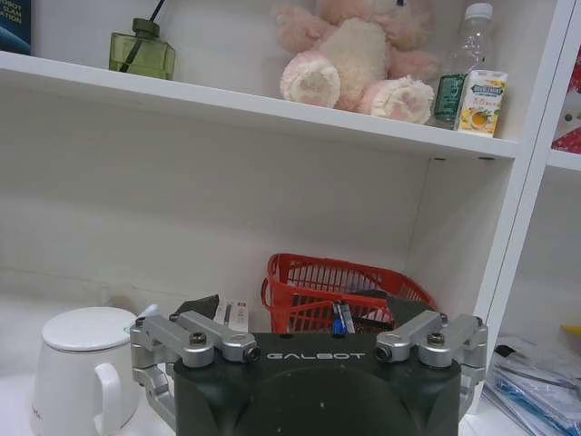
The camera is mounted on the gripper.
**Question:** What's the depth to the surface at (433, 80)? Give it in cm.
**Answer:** Roughly 51.1cm from the viewpoint.

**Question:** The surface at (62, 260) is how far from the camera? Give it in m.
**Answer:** Estimated at 0.652m.

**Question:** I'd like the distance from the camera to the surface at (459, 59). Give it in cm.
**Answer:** Its depth is about 46.9cm.

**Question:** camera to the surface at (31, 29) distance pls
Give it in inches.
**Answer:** Estimated at 22.7in.

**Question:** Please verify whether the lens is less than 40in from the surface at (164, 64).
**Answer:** yes

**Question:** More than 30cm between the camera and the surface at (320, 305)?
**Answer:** yes

